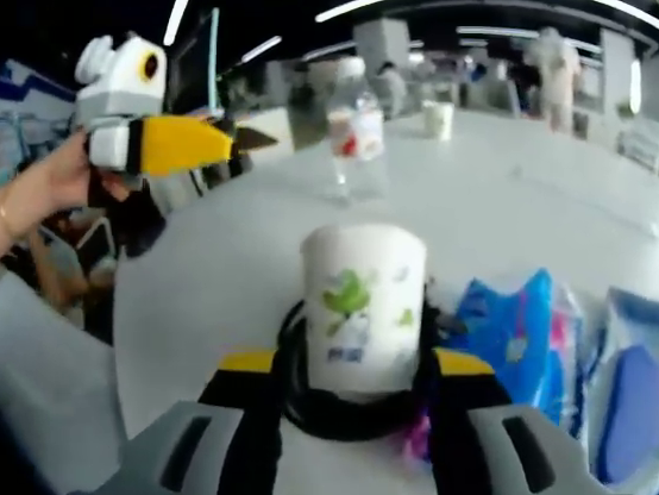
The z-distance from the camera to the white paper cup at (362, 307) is 0.108 m.
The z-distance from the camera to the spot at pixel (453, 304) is 0.172 m.
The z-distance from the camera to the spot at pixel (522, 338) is 0.109 m.
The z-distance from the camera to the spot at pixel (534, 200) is 0.251 m.
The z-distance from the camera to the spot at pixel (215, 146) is 0.093 m.
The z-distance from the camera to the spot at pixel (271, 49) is 3.847 m.
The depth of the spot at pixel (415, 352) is 0.111 m.
